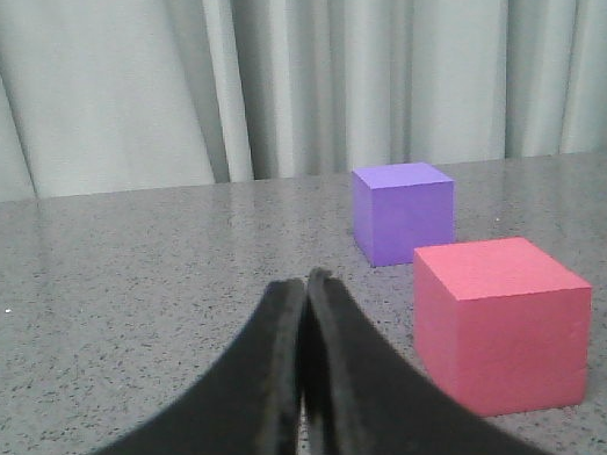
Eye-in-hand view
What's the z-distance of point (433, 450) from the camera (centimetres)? That's 6.3 centimetres.
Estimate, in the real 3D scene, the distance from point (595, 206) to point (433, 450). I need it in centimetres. It's about 51.2 centimetres.
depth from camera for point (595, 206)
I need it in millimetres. I'd estimate 509 millimetres.
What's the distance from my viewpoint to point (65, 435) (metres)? It's roughly 0.265 metres from the lens.
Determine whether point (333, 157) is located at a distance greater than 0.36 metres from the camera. Yes.
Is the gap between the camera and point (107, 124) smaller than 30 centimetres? No.
